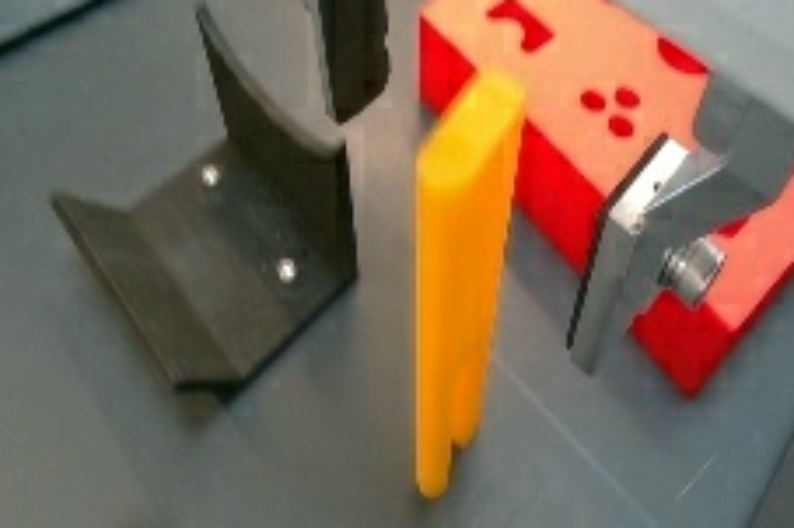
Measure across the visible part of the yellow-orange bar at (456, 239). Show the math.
Physical size ≈ 14.7 cm
Edge pixels: (422, 490), (478, 82)
Size in the image = √((478 − 422)² + (490 − 82)²) = 412 px
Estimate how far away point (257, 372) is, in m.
0.279
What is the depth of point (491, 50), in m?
0.322
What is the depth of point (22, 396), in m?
0.269
